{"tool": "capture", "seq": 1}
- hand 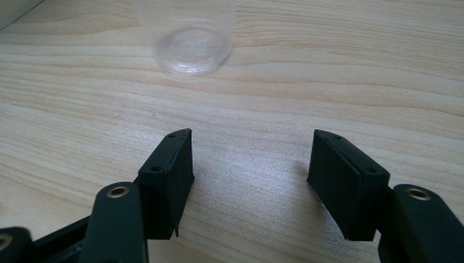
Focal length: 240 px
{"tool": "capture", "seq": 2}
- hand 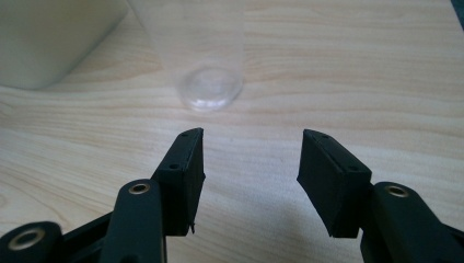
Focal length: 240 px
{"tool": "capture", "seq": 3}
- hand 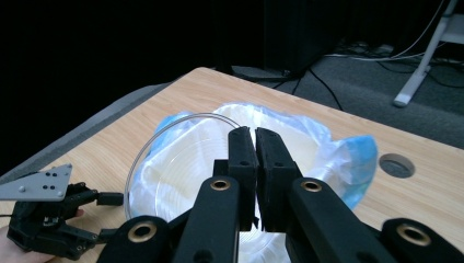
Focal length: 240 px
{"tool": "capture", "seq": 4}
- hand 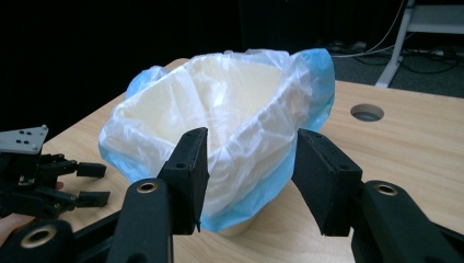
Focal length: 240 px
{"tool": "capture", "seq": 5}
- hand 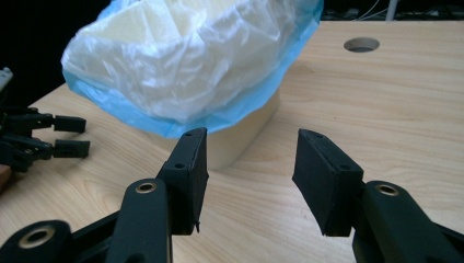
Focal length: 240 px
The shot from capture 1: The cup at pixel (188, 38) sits 159 millimeters from the camera.
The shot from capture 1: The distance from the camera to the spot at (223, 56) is 149 millimeters.
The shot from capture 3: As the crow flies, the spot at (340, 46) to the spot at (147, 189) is 2179 millimeters.
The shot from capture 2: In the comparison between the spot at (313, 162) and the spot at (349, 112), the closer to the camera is the spot at (313, 162).
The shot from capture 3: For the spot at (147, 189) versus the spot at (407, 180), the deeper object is the spot at (407, 180).
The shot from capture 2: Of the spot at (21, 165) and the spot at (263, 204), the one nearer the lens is the spot at (263, 204).
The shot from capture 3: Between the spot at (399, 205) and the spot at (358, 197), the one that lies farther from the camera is the spot at (399, 205).
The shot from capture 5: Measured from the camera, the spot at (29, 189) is 307 millimeters away.
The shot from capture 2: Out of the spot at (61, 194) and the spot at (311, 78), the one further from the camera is the spot at (311, 78).
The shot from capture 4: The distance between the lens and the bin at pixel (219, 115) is 336 millimeters.
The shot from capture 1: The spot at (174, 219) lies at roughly 71 millimeters from the camera.
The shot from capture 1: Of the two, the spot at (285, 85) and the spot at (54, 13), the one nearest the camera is the spot at (285, 85).
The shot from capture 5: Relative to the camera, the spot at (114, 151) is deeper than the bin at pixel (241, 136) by 73 millimeters.
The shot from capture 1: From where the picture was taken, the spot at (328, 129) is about 122 millimeters away.
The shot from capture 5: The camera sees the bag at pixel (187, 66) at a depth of 154 millimeters.
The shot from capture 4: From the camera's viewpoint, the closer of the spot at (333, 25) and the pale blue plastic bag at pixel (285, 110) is the pale blue plastic bag at pixel (285, 110).
